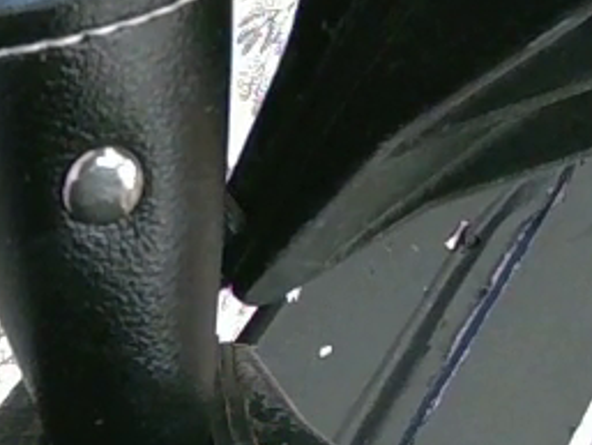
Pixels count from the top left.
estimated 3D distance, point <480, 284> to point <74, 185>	25.2 cm
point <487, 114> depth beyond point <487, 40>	2.2 cm
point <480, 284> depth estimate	31.8 cm
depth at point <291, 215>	12.8 cm
